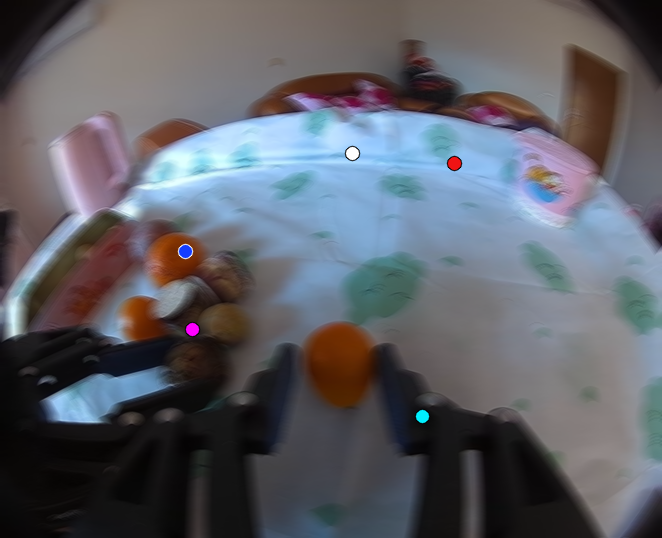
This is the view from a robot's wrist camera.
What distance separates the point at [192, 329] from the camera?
5.7 inches
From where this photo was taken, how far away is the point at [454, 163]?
10.9 inches
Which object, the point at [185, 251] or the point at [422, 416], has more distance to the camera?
the point at [185, 251]
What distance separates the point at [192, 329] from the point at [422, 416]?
5.6 inches
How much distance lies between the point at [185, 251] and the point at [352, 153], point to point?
9.7 inches
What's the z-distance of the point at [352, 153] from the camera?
12.1 inches
